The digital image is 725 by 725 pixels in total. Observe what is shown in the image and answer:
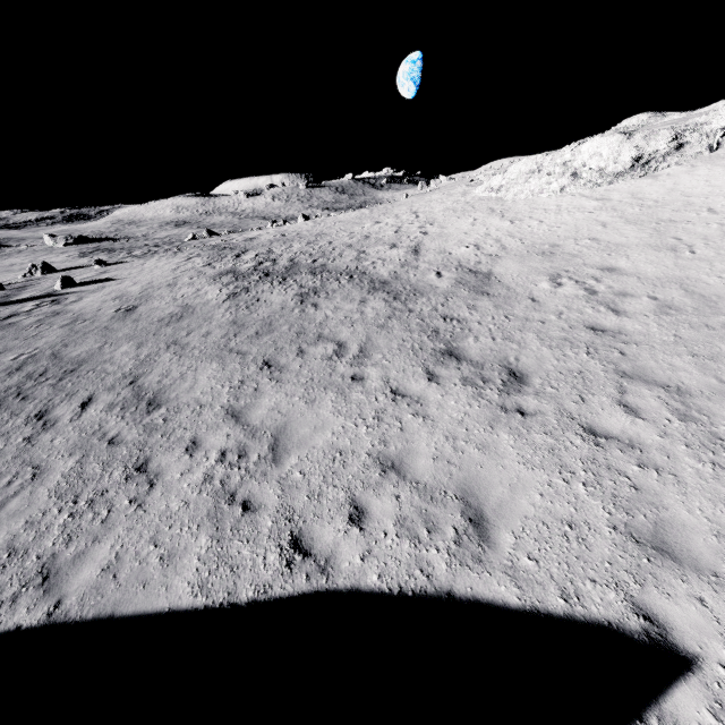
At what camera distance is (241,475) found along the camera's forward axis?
23.6 feet

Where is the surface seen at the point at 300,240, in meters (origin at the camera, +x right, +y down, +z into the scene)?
(-4.93, -9.73, 28.95)

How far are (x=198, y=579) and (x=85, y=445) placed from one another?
16.1 feet

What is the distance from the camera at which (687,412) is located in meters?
7.05

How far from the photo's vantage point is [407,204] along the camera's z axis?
34.0 m

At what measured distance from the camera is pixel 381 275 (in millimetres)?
16359

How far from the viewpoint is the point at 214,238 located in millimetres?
51344

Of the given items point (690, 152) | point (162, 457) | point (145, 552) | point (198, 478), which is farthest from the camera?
point (690, 152)

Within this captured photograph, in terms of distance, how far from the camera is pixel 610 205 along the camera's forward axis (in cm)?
1758

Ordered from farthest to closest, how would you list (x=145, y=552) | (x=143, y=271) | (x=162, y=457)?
(x=143, y=271)
(x=162, y=457)
(x=145, y=552)

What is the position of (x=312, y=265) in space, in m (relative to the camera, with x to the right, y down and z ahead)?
(-2.75, -5.28, 19.75)

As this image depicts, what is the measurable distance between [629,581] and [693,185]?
19498 mm

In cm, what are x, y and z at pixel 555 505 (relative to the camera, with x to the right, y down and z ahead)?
(314, 233, 589)

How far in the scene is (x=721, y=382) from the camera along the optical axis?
756 centimetres

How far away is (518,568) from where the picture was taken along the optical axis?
5.19 m

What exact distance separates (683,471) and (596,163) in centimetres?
1964

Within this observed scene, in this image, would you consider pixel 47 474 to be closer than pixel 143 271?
Yes

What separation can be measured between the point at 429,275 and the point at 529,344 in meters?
6.60

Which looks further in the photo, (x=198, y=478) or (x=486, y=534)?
(x=198, y=478)

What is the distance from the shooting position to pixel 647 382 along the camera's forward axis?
791cm

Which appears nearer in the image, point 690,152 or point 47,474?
point 47,474

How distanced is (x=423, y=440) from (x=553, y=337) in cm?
523

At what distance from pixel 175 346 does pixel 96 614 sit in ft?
27.8
